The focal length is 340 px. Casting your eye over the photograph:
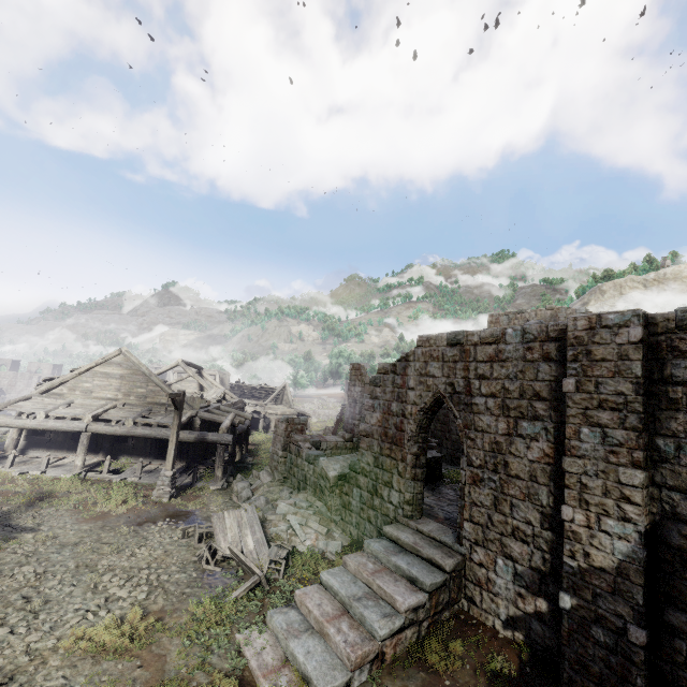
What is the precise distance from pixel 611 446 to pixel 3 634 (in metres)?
12.8

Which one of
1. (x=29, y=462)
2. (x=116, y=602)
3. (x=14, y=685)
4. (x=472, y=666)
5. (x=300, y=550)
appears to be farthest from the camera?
(x=29, y=462)

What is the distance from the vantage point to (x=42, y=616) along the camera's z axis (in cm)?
762

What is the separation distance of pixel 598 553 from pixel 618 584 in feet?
1.67

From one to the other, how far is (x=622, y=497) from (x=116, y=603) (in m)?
11.4

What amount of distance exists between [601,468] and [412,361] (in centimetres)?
590

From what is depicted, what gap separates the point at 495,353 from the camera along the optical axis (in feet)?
30.5

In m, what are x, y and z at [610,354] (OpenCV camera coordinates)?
(5.37, 0.23, 6.91)

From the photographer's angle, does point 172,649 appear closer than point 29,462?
Yes

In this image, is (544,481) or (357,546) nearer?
(544,481)

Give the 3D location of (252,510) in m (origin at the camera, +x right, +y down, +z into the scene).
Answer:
(-3.27, 6.02, 12.38)

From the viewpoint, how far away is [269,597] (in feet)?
30.2

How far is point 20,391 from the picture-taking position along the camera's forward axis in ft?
192

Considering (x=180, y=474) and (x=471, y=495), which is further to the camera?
(x=180, y=474)

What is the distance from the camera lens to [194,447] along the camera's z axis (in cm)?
1967

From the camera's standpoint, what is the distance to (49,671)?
20.9 feet

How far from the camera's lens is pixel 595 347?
7145mm

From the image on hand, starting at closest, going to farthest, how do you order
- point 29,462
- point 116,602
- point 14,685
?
point 14,685 → point 116,602 → point 29,462

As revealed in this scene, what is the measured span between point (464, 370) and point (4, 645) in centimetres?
1190

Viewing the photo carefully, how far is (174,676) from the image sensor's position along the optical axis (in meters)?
6.43

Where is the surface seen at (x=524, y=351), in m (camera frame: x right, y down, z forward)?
(4.57, 0.20, 8.67)

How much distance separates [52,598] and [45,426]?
11.7m

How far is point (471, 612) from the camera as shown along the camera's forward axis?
8.70 m
